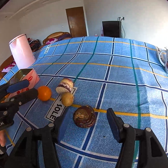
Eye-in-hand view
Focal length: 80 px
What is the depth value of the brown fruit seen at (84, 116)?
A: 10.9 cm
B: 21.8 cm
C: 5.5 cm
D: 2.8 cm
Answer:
A
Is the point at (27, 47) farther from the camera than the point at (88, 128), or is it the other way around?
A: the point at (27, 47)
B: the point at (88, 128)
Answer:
A
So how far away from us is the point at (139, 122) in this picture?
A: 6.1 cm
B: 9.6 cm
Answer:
B
